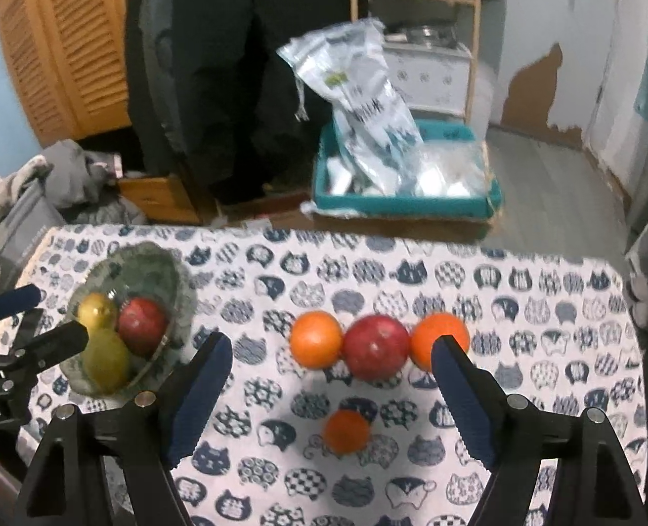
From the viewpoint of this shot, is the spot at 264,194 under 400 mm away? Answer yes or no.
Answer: no
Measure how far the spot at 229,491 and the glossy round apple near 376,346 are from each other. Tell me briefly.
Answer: Straight line: 214 mm.
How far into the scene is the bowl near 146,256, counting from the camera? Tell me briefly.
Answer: Close to 440 mm.
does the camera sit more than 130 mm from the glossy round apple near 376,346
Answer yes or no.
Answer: yes
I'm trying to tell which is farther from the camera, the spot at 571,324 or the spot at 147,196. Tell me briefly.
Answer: The spot at 147,196 is more distant.
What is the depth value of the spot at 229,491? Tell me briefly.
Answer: 232 mm from the camera.
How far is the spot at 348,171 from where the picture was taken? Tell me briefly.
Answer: Roughly 600 mm from the viewpoint.
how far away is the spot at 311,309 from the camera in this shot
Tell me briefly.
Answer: Its depth is about 368 mm.
